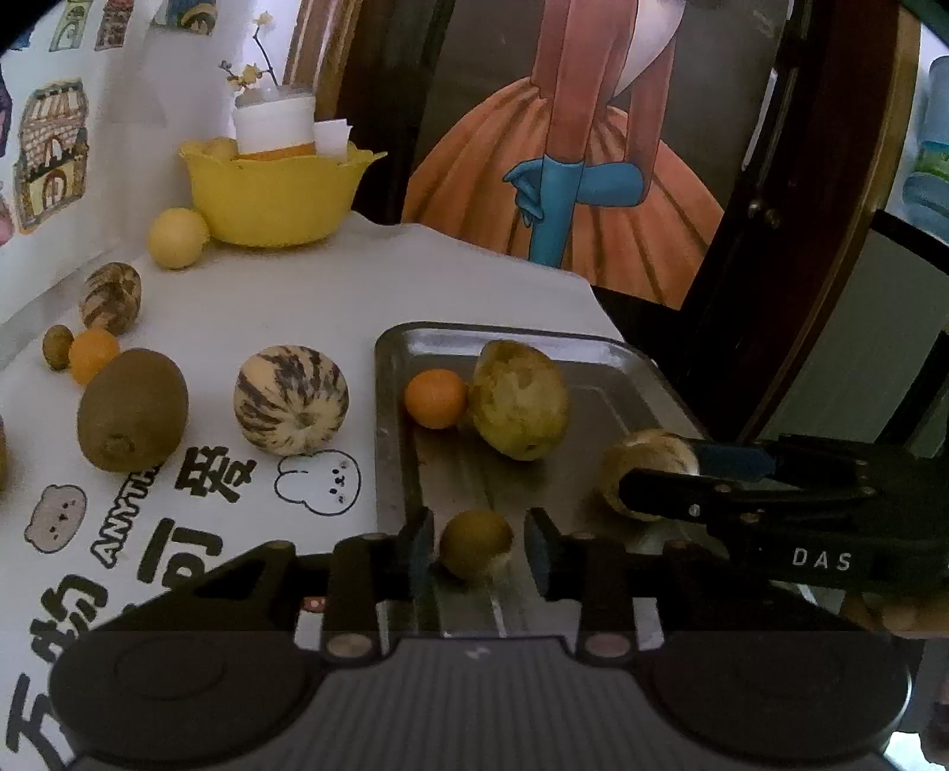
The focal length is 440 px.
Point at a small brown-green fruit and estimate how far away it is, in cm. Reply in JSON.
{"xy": [476, 543], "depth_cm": 15.6}
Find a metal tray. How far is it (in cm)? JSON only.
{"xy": [599, 350], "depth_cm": 33.3}
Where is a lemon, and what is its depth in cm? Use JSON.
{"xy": [177, 238], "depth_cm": 29.1}
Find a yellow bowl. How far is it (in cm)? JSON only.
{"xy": [276, 193], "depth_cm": 32.0}
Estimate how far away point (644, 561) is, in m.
0.095
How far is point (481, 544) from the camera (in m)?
0.156
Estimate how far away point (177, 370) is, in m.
0.166
